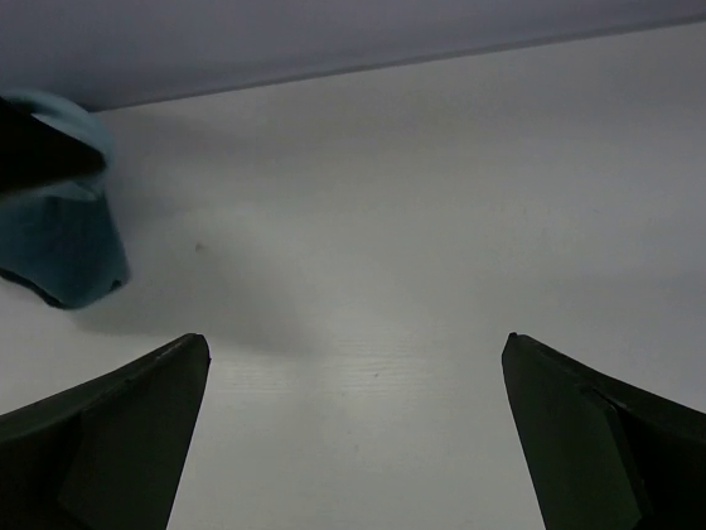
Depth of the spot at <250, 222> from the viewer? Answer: around 59.5 cm
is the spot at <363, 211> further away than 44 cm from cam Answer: yep
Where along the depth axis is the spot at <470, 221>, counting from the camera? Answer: around 51.7 cm
